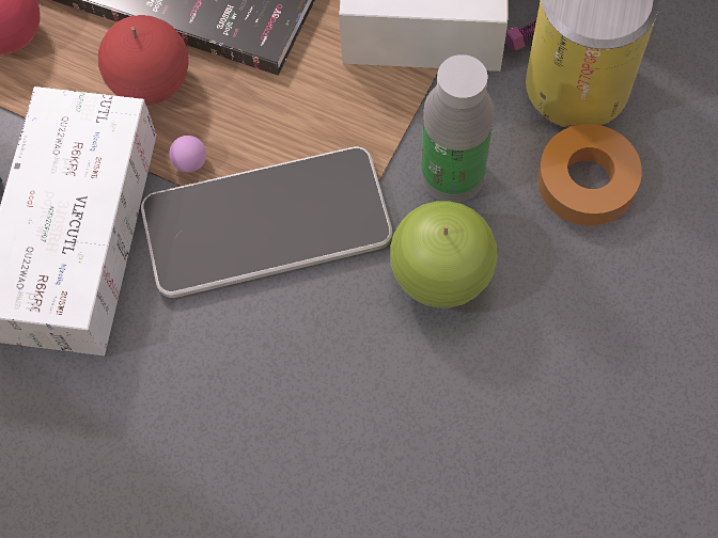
Q1. Depth estimate for the bottle at [456, 130], please. [centimetres]
A1. about 75.7 centimeters

Q2. Give an estimate of the distance between pixel [602, 121] and the ball at [187, 154]. [centimetres]
A2. about 28.6 centimeters

Q3. I'm wondering how far the box at [65, 222] is from the bottle at [456, 130]. [centimetres]
A3. about 25.4 centimeters

Q4. Report the depth value at the ball at [187, 154]. [centimetres]
A4. about 83.5 centimeters

Q5. So how far is the phone at [265, 221] from pixel [175, 273]? [centimetres]
A5. about 6.9 centimeters

Q6. Compute the depth of the phone at [265, 221] in camera coordinates. [centimetres]
A6. about 83.1 centimeters

Q7. distance from camera to pixel [440, 120]? [centimetres]
A7. about 75.6 centimeters

